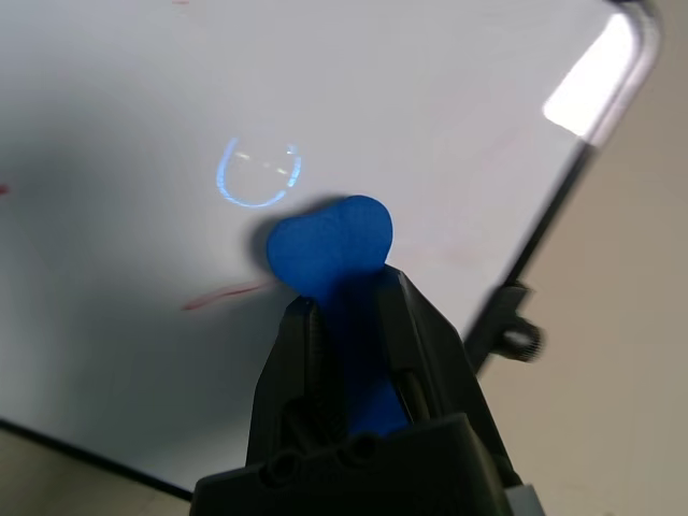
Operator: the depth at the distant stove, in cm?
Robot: no distant stove visible
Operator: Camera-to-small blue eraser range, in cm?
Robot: about 12.5 cm
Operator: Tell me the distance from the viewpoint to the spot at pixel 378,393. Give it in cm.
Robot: about 12.9 cm
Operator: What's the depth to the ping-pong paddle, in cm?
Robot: not visible
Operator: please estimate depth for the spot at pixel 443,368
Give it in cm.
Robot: about 9.0 cm
